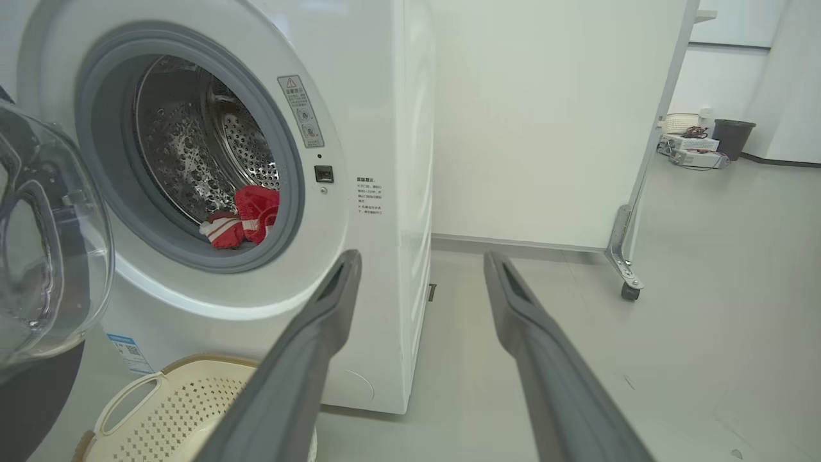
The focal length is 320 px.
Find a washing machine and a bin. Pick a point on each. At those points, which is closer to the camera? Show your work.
Washing machine: at (378, 129), depth ~ 31.2 cm
Bin: at (731, 137), depth ~ 212.0 cm
Depths: 31.2 < 212.0
Closer: washing machine
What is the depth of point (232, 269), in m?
0.443
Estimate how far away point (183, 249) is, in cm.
44.9
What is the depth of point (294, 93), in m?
0.322
